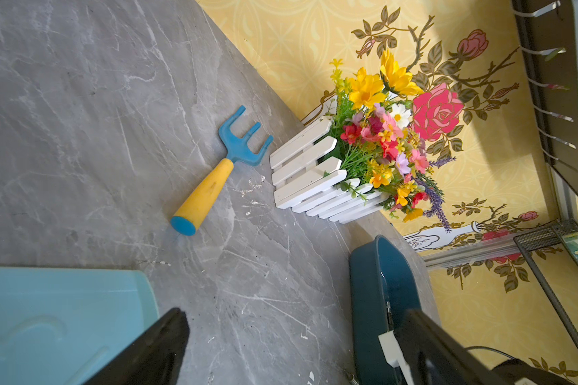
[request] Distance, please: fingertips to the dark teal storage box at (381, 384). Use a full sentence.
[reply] The separation between the fingertips and the dark teal storage box at (381, 384) measures 11.8 inches.
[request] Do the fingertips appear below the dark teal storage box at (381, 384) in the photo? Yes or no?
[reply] No.
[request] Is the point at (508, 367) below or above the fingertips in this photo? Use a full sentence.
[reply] The point at (508, 367) appears below the fingertips in the photo.
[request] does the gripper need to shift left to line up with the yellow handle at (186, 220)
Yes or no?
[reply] Yes.
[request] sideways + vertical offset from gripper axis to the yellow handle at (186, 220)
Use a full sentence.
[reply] To center the yellow handle at (186, 220) on the tool axis, the gripper moves 3.8 inches left and 1.1 inches down.
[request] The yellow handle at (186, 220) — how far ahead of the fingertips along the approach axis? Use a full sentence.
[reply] The forward distance from the fingertips along the approach axis to the yellow handle at (186, 220) is 4.5 inches.
